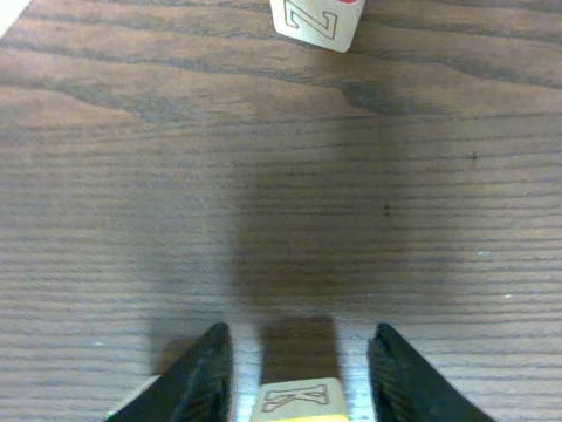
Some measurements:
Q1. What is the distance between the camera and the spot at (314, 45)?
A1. 5.7 inches

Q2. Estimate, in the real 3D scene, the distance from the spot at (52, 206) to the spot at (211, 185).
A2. 2.4 inches

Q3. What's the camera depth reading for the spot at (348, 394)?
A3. 5.3 inches

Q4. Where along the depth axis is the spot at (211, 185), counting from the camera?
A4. 5.7 inches

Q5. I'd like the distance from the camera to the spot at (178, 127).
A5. 5.8 inches

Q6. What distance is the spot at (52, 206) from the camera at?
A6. 5.8 inches

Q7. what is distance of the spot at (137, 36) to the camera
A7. 6.0 inches

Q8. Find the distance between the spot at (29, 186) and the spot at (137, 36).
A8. 2.8 inches

